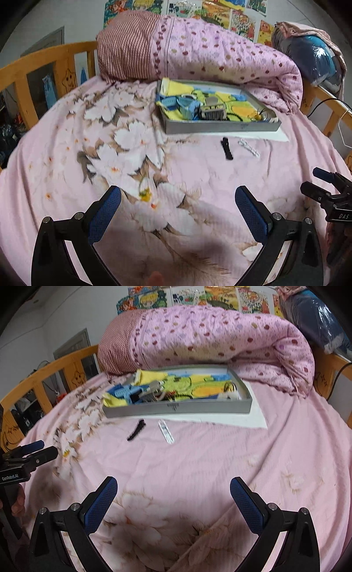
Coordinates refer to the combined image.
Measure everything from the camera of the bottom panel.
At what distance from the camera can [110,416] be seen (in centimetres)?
31.1

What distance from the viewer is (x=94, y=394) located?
461mm

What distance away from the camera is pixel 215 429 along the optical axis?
23.3 cm

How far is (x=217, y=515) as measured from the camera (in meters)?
0.127

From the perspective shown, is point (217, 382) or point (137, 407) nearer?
point (137, 407)

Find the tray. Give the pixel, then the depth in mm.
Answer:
[176,407], 269 mm

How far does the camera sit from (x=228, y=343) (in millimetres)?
309

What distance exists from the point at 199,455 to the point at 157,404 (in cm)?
13.8

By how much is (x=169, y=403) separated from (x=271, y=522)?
0.252m

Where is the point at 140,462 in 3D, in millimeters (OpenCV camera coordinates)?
(-51, 36, 203)

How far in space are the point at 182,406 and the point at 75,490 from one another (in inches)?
9.90

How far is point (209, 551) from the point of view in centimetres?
9.7

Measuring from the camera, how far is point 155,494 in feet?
0.527

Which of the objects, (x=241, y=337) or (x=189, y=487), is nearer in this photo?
(x=189, y=487)

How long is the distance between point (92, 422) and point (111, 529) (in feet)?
0.918

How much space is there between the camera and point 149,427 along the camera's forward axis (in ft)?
0.862

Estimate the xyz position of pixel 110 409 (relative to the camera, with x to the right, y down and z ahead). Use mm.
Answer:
(-153, -72, 294)

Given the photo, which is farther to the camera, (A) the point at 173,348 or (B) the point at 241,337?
(A) the point at 173,348
